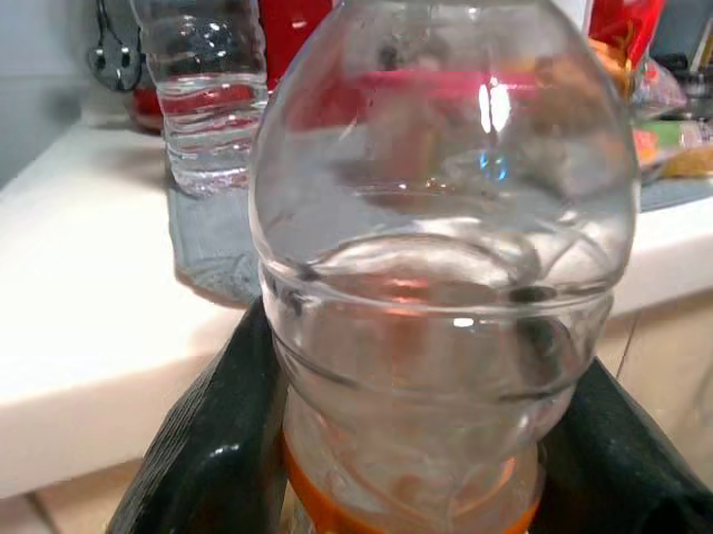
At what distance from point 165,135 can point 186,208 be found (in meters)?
0.047

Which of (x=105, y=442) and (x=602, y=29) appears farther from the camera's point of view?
(x=602, y=29)

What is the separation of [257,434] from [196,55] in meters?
0.218

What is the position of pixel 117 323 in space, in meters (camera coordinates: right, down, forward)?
(-0.083, 0.020, 0.155)

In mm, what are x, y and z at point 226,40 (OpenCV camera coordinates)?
(-66, -112, 226)

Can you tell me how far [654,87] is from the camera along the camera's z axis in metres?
0.279

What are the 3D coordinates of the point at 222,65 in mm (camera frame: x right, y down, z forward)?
(-69, -102, 230)

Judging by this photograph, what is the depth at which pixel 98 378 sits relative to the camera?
0.135 meters

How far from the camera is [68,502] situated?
0.158 metres

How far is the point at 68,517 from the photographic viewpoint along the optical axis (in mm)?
163

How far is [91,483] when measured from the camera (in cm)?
15.7

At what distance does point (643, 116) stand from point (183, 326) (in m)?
0.288

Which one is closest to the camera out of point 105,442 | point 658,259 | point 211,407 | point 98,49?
point 211,407

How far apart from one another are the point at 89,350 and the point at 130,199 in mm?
150

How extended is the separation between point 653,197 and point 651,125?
0.135 ft

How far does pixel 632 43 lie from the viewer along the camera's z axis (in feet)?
0.706

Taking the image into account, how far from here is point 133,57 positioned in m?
0.432

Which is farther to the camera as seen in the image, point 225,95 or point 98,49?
point 98,49

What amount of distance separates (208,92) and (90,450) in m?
0.174

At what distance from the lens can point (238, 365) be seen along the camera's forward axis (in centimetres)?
6.8

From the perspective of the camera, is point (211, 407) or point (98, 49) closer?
point (211, 407)

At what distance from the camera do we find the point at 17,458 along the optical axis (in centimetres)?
13.4

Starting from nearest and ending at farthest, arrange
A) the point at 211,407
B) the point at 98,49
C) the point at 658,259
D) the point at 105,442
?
the point at 211,407 < the point at 105,442 < the point at 658,259 < the point at 98,49
